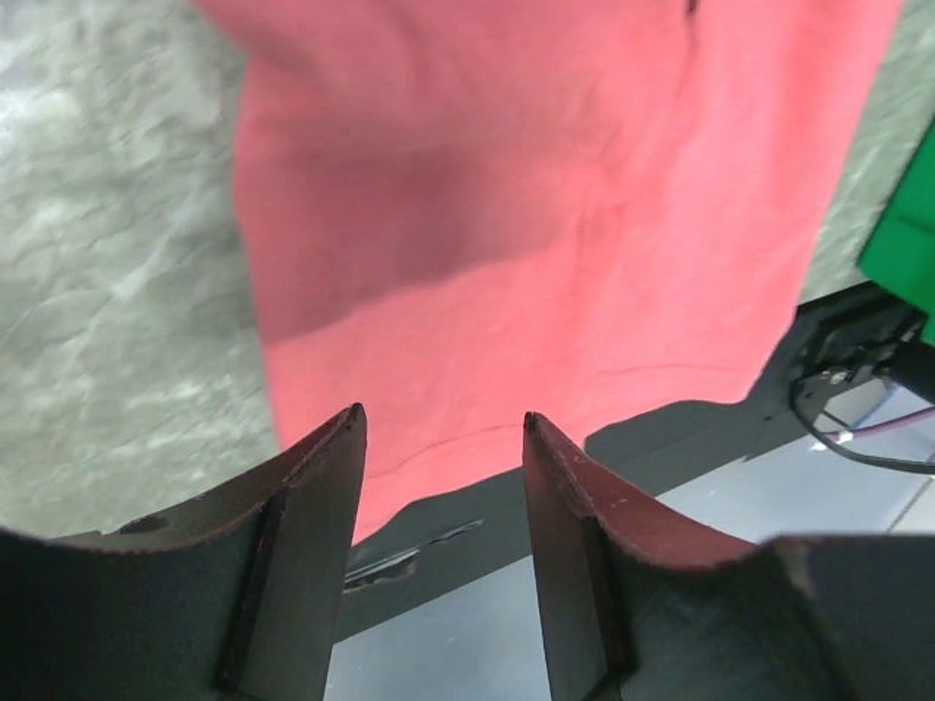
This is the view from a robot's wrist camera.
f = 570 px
Measured sideways from the fingers, the position of the cloth at pixel (x=514, y=205) is 2.1 centimeters to the right.
